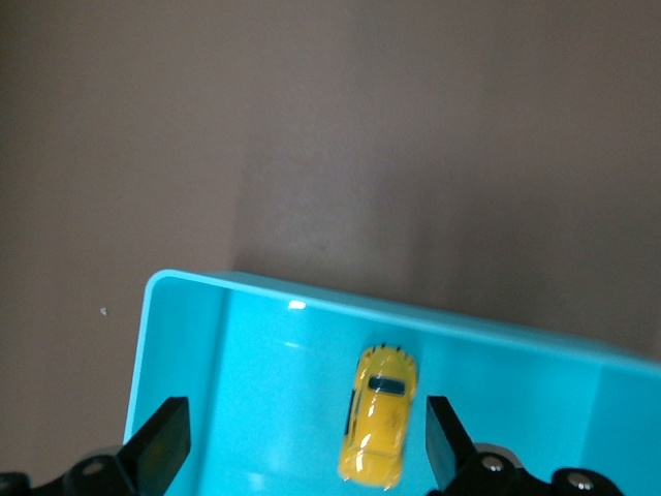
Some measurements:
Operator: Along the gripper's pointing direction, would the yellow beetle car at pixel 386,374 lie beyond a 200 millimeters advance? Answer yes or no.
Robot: no
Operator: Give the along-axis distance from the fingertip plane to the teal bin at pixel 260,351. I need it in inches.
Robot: 5.4 inches
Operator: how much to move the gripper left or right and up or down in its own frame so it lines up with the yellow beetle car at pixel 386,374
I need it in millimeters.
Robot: 45 millimeters right; 28 millimeters down
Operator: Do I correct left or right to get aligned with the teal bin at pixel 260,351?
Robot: left
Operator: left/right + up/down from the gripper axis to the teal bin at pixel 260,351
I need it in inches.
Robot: 1.8 inches left; 1.0 inches down
